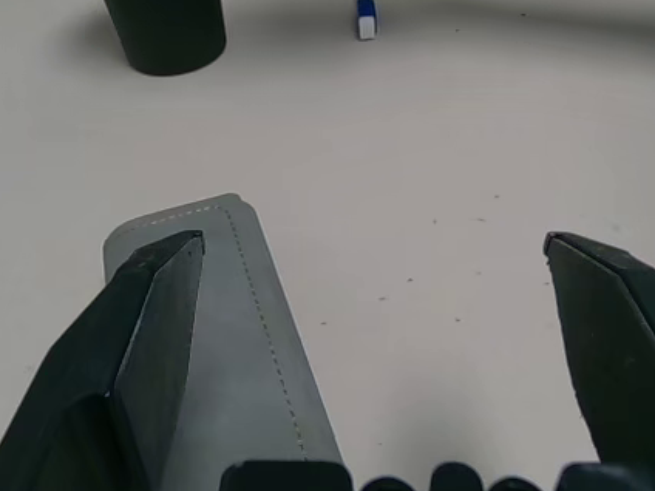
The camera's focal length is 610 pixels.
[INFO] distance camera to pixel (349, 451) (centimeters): 18.3
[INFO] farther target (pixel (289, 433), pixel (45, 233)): pixel (45, 233)
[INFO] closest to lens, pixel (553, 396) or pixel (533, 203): pixel (553, 396)
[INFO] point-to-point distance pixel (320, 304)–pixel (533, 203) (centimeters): 9.9
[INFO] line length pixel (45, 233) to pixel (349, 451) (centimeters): 16.4
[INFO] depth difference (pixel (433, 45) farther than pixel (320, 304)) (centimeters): 12.0
